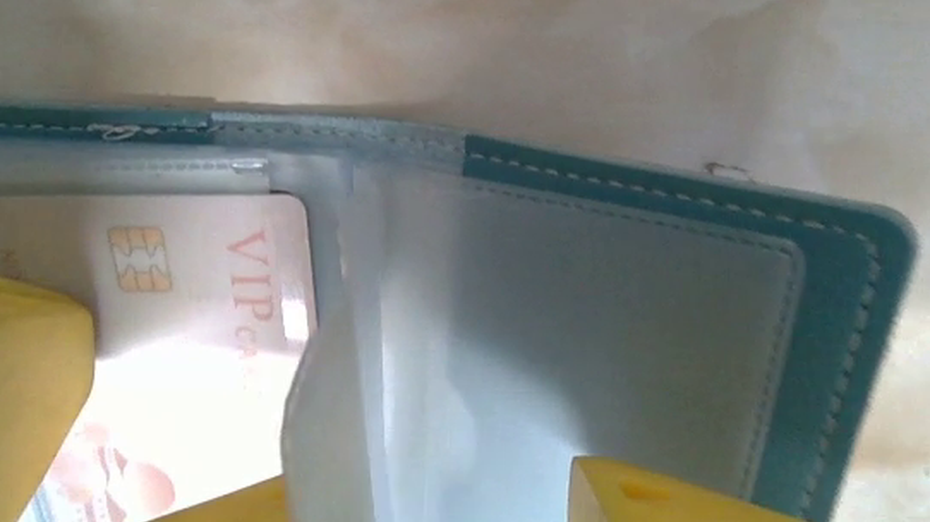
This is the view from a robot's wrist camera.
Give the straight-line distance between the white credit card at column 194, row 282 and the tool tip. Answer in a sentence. Right now, the white credit card at column 194, row 282 is 53 mm from the gripper tips.
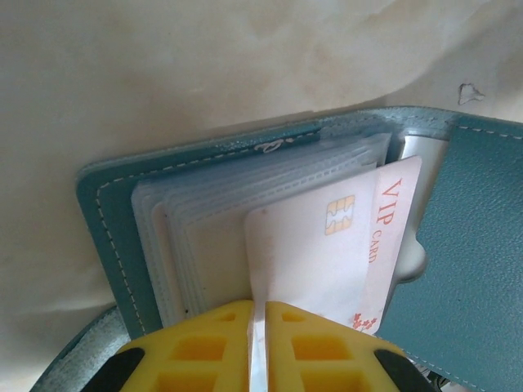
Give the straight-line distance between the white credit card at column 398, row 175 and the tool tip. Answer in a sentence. Right now, the white credit card at column 398, row 175 is 56 mm from the gripper tips.
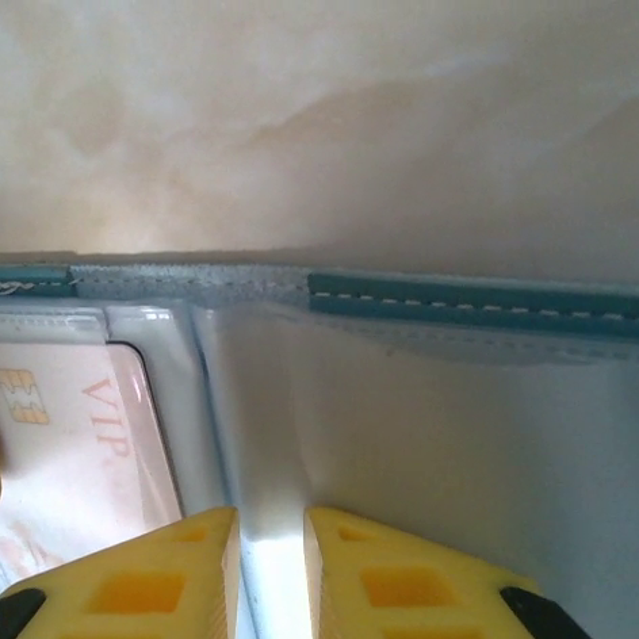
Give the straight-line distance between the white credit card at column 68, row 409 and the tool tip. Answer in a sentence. Right now, the white credit card at column 68, row 409 is 42 mm from the gripper tips.
